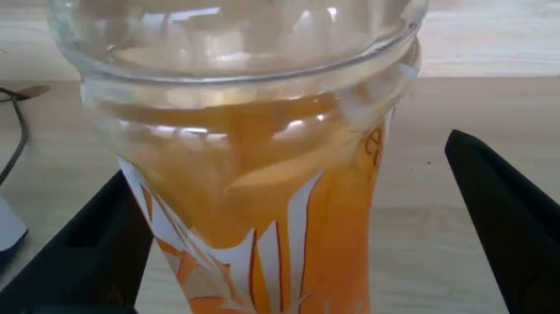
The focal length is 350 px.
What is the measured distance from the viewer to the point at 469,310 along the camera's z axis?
7.27 inches

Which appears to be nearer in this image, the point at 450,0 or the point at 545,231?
the point at 545,231

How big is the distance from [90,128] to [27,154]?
2.52 inches

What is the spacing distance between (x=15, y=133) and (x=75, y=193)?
6.61 inches

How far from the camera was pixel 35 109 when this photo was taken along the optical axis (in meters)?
0.449

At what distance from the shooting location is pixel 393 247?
221 millimetres

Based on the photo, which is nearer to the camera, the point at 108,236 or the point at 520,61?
the point at 108,236

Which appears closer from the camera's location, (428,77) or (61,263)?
(61,263)

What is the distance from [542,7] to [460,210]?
243 mm

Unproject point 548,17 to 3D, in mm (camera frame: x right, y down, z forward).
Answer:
(264, -137, 337)

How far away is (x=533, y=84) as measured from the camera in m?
0.363

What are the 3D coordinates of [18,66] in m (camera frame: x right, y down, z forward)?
(-0.381, -0.133, 0.519)

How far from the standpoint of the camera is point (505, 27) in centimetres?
34.9

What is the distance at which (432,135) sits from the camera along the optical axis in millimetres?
309

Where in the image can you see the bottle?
[268,179]

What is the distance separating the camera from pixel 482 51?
1.207 feet

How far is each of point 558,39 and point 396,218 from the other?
0.924 ft

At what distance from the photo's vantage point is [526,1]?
0.332m
